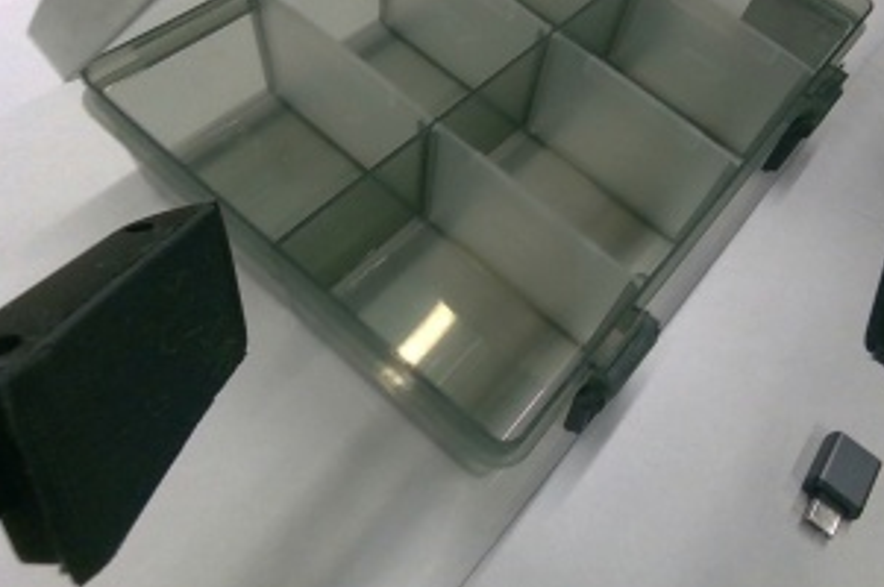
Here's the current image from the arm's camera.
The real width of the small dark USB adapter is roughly 0.016 meters.
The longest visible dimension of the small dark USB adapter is 0.024 meters.
